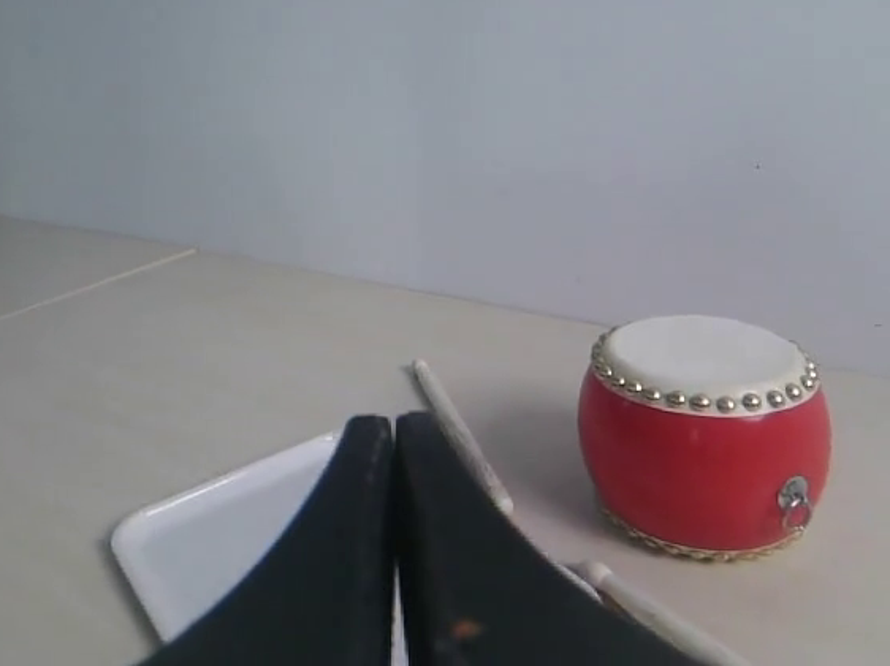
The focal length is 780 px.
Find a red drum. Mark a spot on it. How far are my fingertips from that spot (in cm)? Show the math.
Where the fingertips would meet: at (391, 474), depth ~ 12.0 cm
Red drum: at (705, 421), depth ~ 41.2 cm
Ahead = object depth - fingertip depth = 41.2 - 12.0 = 29.2 cm
Right of the fingertips ~ 16.8 cm
Down from the fingertips ~ 5.3 cm
Straight-line distance = sqrt(ahead**2 + right**2 + down**2) = sqrt(29.2**2 + 16.8**2 + 5.3**2) = 34.1 cm
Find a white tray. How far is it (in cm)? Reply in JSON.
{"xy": [190, 546], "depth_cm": 49.0}
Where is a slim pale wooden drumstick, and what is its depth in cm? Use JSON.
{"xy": [441, 396], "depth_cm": 64.5}
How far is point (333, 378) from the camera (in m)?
0.708
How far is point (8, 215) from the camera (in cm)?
142.2
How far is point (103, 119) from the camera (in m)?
1.181
